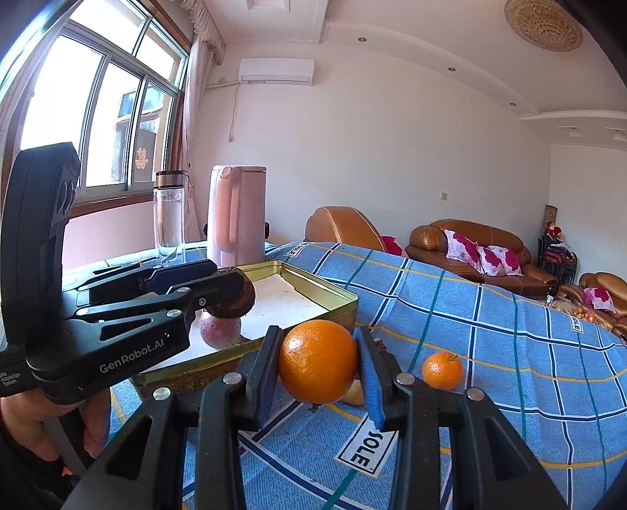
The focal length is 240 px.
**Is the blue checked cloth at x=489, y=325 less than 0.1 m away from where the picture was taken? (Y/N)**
N

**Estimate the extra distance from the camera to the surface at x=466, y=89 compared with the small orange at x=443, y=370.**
Around 1.86 m

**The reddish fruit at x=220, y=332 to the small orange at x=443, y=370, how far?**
Around 0.23 m

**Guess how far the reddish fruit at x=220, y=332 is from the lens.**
Around 0.23 m

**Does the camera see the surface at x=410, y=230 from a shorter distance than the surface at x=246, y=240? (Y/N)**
N

